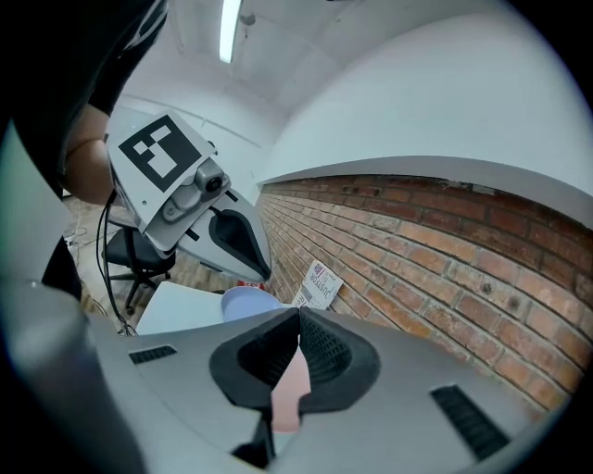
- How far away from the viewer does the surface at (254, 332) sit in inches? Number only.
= 2.5
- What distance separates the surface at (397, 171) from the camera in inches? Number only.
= 17.7
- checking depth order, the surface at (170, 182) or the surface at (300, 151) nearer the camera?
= surface at (170, 182)
